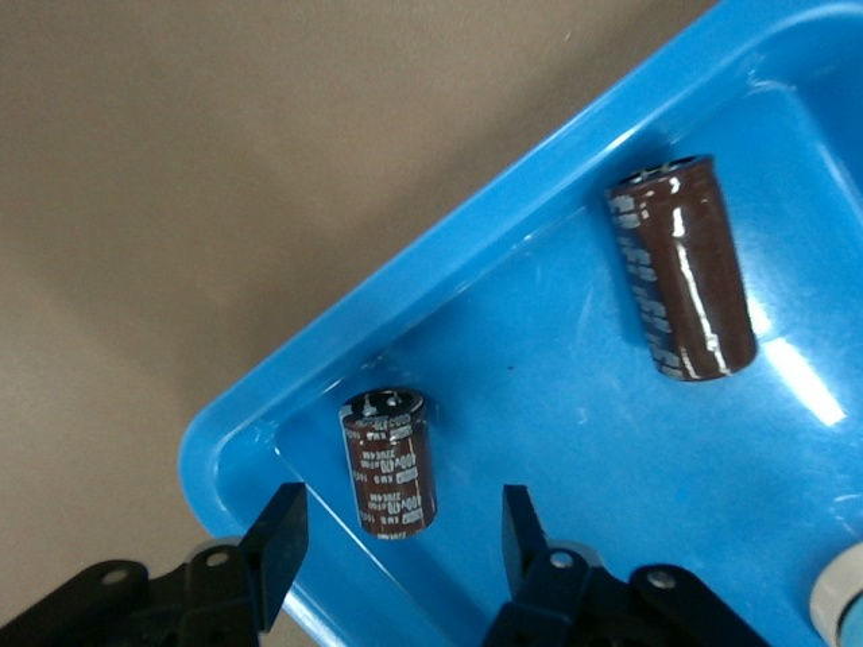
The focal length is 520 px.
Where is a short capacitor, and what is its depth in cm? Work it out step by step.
Pixel: (389, 461)
Edges: (379, 389), (404, 538)
Apparent size = sqrt((404 - 379)**2 + (538 - 389)**2) = 151 px
Real size ~ 5.2 cm
Distance = focal length * real size / apparent size = 520 * 5.2 / 151 = 17.9 cm
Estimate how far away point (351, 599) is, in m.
0.207
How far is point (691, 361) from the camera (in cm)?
15.3
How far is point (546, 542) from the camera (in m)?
0.124
